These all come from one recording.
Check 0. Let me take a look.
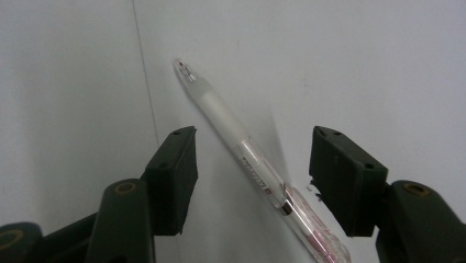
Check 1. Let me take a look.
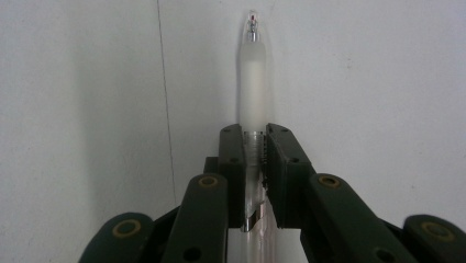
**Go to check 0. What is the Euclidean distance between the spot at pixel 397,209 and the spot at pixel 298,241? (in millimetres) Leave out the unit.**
76

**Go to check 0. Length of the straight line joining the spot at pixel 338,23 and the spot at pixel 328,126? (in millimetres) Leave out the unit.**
65

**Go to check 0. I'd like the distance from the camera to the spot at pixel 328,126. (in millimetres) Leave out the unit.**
136

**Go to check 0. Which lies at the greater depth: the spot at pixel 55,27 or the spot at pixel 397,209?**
spot at pixel 55,27

